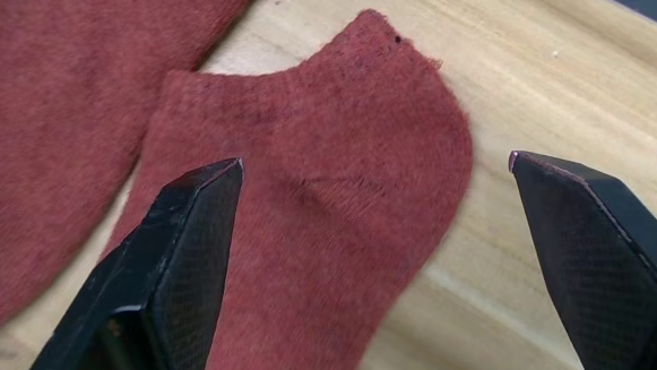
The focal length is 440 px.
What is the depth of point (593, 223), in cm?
7.2
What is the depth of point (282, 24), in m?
0.15
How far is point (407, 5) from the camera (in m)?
0.15
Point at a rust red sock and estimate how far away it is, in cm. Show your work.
Pixel: (352, 140)
Opposite edges: (153, 117), (410, 280)
Apparent span = √((410 − 153)² + (280 − 117)²) = 304 px
Real span ≈ 9.2 cm
Depth = focal length × real span ÷ apparent span = 440 × 9.2 ÷ 304 = 13.3 cm
